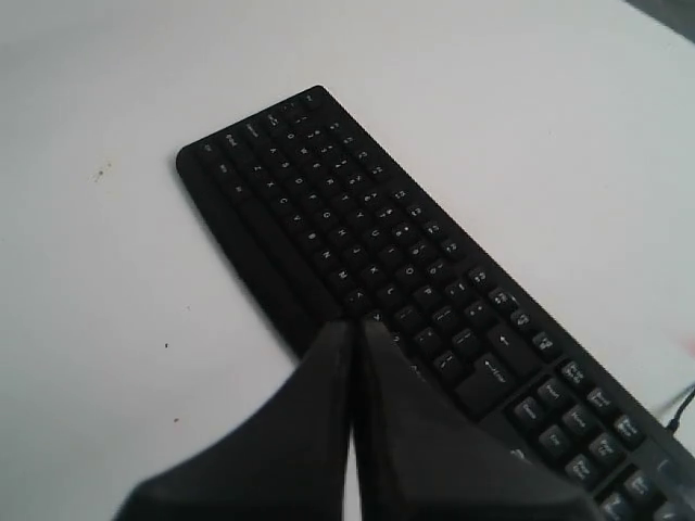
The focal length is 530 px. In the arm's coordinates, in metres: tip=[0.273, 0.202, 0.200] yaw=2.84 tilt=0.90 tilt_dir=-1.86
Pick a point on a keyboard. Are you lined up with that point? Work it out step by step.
Keyboard: pixel (329, 232)
Where the gripper would land if lowered vertically: (341, 496)
Error right in the image ≈ -0.012 m
Error up in the image ≈ 0.165 m
Image right, in the arm's axes = (cos(yaw), sin(yaw)) = (cos(2.84), sin(2.84)) = (-0.955, 0.297)
Image up, in the arm's axes = (-sin(yaw), cos(yaw)) = (-0.297, -0.955)
Move = error right × image right + error up × image up = -0.012 × (-0.955, 0.297) + 0.165 × (-0.297, -0.955) = (-0.038, -0.161) m
New position = tip + move = (0.273, 0.202) + (-0.038, -0.161) = (0.235, 0.041) m
Distance to move = √((-0.038)² + (-0.161)²) = 0.165 m
Lined up (within 0.02 m)? 0.165 ≥ 0.02, so no
